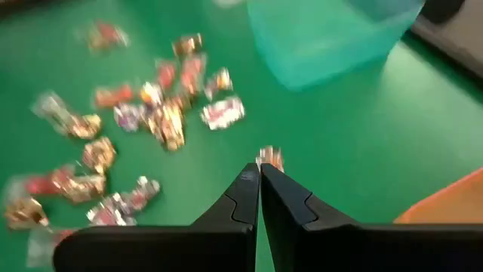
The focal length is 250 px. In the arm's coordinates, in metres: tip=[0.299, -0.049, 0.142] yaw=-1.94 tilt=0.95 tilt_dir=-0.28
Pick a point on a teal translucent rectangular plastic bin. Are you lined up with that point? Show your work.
Teal translucent rectangular plastic bin: at (321, 36)
Spot straight below the gripper: (272, 240)
Error right in the image ≈ 0.092 m
Error up in the image ≈ 0.277 m
Image right, in the arm's axes = (cos(yaw), sin(yaw)) = (cos(-1.94), sin(-1.94)) = (-0.361, -0.933)
Image up, in the arm's axes = (-sin(yaw), cos(yaw)) = (0.933, -0.361)
Move = error right × image right + error up × image up = 0.092 × (-0.361, -0.933) + 0.277 × (0.933, -0.361) = (0.225, -0.186) m
Goal = tip + move = (0.299, -0.049) + (0.225, -0.186) = (0.524, -0.235) m
Length of the move = √(0.225² + (-0.186)²) = 0.292 m
Lined up (within 0.02 m)? 0.292 ≥ 0.02, so no
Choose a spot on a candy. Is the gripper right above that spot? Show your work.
Candy: at (223, 112)
Spot straight below the gripper: (272, 240)
Error right in the image ≈ -0.049 m
Error up in the image ≈ 0.145 m
Image right, in the arm's axes = (cos(yaw), sin(yaw)) = (cos(-1.94), sin(-1.94)) = (-0.361, -0.933)
Image up, in the arm's axes = (-sin(yaw), cos(yaw)) = (0.933, -0.361)
Move = error right × image right + error up × image up = -0.049 × (-0.361, -0.933) + 0.145 × (0.933, -0.361) = (0.153, -0.007) m
Goal = tip + move = (0.299, -0.049) + (0.153, -0.007) = (0.452, -0.056) m
Length of the move = √(0.153² + (-0.007)²) = 0.153 m
Lined up (within 0.02 m)? 0.153 ≥ 0.02, so no
